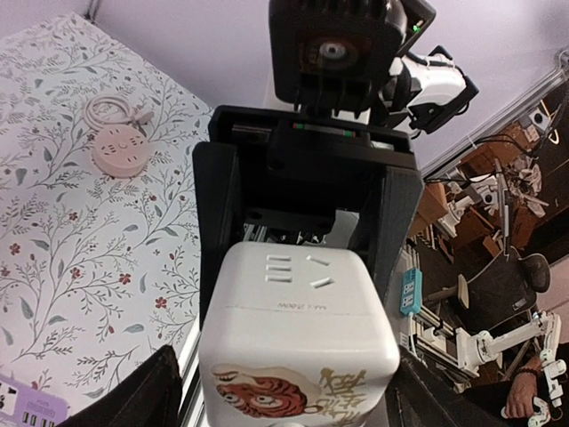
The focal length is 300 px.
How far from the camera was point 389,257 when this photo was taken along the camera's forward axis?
0.115 meters

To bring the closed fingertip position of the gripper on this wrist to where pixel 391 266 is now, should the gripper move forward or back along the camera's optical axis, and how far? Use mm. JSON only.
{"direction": "forward", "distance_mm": 22}

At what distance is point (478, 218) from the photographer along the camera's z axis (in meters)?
3.344

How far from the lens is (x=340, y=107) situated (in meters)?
0.107

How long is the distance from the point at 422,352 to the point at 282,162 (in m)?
0.812

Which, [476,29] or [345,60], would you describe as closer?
[345,60]

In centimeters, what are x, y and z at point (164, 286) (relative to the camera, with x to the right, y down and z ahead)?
(-17.6, 11.6, 42.0)

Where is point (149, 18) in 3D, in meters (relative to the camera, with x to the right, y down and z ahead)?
(-0.345, -0.498, 0.635)

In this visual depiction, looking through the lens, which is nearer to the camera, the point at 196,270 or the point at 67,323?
the point at 67,323

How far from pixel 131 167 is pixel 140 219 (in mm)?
87

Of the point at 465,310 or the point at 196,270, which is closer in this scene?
the point at 196,270

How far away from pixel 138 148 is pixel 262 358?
1.650ft

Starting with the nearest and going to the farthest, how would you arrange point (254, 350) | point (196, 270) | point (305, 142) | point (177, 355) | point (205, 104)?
point (254, 350) → point (305, 142) → point (177, 355) → point (196, 270) → point (205, 104)

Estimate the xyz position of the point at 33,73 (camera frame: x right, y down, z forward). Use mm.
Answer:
(-500, -273, 426)

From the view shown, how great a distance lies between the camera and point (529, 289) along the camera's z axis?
4.684ft

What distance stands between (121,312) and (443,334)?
91.0cm

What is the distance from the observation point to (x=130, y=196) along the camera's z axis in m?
0.459

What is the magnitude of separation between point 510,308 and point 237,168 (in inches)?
82.99

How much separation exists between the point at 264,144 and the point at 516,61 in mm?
732

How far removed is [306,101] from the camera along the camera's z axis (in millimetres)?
106

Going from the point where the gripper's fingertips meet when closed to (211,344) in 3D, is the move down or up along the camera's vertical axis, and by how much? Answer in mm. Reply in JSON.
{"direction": "up", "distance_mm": 18}

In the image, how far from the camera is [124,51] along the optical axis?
625mm

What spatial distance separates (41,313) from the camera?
0.286 m

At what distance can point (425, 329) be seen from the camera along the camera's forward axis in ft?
2.528

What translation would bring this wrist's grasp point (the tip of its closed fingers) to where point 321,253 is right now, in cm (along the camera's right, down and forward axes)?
(1.5, -3.6, 2.1)

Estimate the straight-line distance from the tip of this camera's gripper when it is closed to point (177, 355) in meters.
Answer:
0.355

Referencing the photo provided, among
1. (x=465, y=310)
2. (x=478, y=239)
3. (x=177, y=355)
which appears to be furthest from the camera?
(x=478, y=239)
